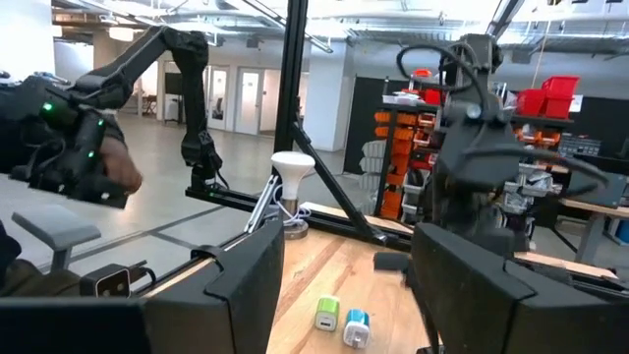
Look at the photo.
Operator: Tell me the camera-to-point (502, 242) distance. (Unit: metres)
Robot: 0.27 m
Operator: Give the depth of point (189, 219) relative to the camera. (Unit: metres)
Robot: 2.83 m
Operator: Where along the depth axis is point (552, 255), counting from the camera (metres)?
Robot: 2.76 m
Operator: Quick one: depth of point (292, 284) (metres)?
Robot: 0.50 m
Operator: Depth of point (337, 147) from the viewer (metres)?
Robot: 5.65 m
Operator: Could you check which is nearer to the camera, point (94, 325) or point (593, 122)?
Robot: point (94, 325)
